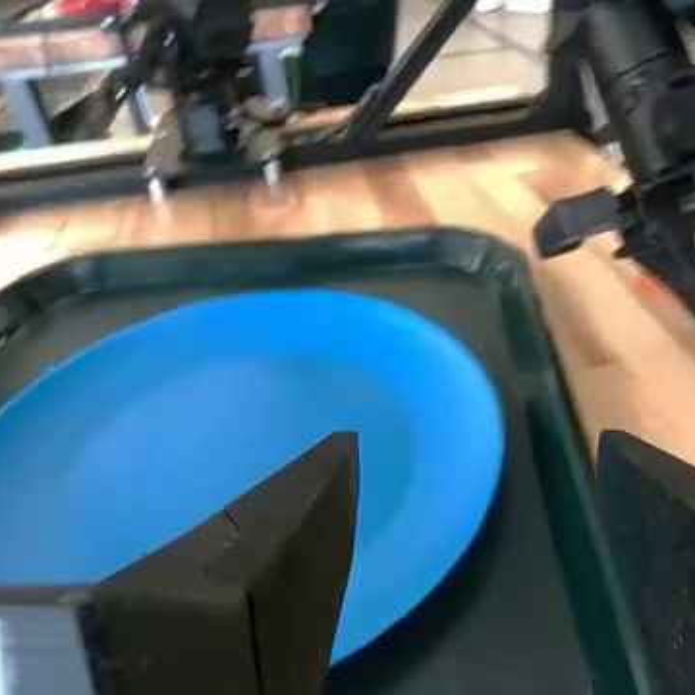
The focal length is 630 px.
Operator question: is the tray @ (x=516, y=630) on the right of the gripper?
yes
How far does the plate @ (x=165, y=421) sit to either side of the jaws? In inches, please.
I'd say 5.8 in to the left.
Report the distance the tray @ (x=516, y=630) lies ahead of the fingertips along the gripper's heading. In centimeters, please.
8.2 cm along the approach axis.
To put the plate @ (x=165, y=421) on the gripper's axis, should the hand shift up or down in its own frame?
You'd move down.
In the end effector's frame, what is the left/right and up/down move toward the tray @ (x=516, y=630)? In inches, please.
Shift 0.8 in to the right and 4.6 in down.
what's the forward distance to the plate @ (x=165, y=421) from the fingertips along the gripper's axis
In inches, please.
7.7 in from the fingertips.
